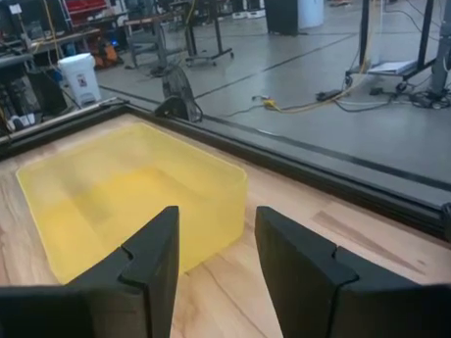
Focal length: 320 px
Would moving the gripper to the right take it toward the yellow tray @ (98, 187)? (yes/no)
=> no
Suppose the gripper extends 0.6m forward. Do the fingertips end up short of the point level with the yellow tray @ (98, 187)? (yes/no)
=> no
